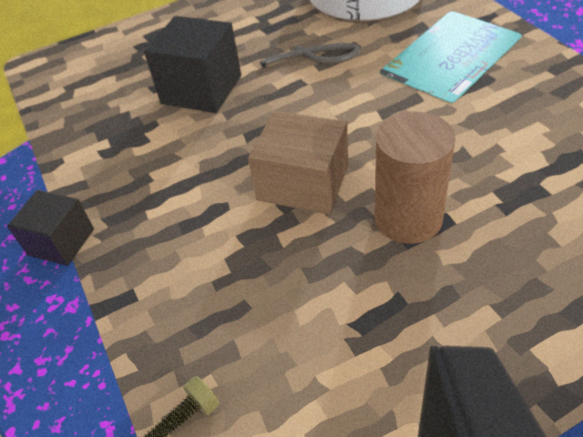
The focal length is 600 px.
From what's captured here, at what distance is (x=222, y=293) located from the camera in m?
0.279

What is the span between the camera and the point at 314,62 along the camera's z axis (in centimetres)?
39.2

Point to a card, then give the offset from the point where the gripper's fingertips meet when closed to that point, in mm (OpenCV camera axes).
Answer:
[451, 56], offset (124, -134, 274)

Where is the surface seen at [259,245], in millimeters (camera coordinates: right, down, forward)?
(-16, 13, 296)

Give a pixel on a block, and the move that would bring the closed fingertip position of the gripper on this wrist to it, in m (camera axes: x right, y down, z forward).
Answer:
[300,161], offset (0.026, -0.058, 0.179)

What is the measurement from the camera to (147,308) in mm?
277

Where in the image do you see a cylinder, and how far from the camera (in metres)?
(412, 175), 0.253 metres

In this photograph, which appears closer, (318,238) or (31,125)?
(318,238)

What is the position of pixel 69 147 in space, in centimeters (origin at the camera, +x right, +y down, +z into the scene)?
(-13.3, -4.3, 35.8)

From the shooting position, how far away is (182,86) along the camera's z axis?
0.358m

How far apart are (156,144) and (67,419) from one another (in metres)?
0.166

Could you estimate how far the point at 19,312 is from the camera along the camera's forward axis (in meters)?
0.282

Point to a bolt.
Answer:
(187,409)

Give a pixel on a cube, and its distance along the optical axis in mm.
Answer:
[51, 227], 282 mm

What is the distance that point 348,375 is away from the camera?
0.246 m

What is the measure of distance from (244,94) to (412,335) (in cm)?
19.4

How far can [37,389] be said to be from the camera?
0.838 ft

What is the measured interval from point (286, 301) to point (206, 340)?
4.0 centimetres

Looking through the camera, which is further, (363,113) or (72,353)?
(363,113)

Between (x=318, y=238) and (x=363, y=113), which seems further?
(x=363, y=113)

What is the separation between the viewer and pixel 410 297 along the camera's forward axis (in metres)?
0.268

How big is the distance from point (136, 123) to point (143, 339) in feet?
0.504
